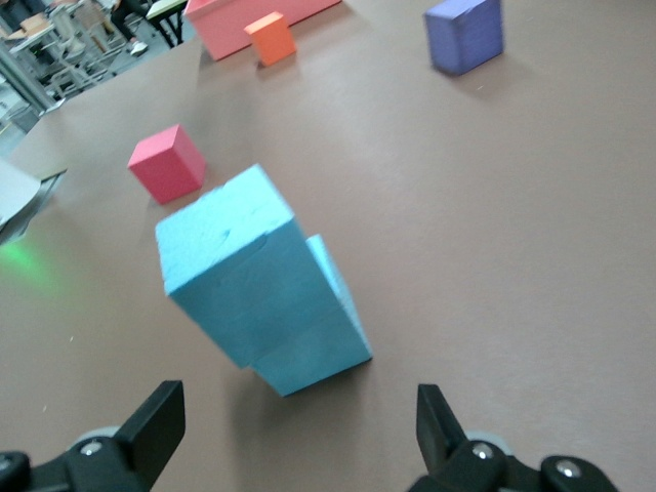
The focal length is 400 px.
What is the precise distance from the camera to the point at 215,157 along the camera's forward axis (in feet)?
1.736

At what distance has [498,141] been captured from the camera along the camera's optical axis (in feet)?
1.134

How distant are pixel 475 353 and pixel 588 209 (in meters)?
0.131

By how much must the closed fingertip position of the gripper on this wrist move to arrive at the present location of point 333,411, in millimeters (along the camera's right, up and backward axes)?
(13, -36, -66)

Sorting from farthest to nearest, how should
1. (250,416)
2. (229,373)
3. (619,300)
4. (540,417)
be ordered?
(229,373)
(250,416)
(619,300)
(540,417)

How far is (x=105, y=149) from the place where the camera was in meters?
0.732

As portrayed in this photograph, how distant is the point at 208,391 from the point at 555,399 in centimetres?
21.1

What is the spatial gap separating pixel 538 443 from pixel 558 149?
230mm

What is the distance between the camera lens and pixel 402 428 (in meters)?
0.210

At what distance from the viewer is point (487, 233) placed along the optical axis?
0.281 m

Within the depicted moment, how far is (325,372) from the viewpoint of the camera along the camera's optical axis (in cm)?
24.3

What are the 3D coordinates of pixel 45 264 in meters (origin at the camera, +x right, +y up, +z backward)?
(-0.357, -0.022, -0.492)

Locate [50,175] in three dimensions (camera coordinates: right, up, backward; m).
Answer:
(-0.523, 0.134, -0.734)

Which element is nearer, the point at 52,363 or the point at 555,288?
the point at 555,288

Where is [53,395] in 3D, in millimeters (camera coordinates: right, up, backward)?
(-228, -121, -323)

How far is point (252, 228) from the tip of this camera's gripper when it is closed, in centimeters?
7.2

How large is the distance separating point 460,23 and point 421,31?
0.190m

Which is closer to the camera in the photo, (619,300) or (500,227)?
(619,300)

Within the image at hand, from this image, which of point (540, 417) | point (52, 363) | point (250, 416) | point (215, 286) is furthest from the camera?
point (52, 363)

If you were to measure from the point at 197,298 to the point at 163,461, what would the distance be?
63 millimetres

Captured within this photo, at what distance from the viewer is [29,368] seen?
1.179 feet

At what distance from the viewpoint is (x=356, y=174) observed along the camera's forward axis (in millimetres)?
388

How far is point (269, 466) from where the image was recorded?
221mm

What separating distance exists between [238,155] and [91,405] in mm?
324

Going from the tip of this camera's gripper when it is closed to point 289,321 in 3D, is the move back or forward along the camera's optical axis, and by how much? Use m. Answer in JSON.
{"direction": "forward", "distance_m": 0.039}

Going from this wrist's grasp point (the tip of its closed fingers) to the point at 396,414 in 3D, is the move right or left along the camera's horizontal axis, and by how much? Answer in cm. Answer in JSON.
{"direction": "right", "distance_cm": 4.7}

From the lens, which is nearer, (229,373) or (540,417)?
(540,417)
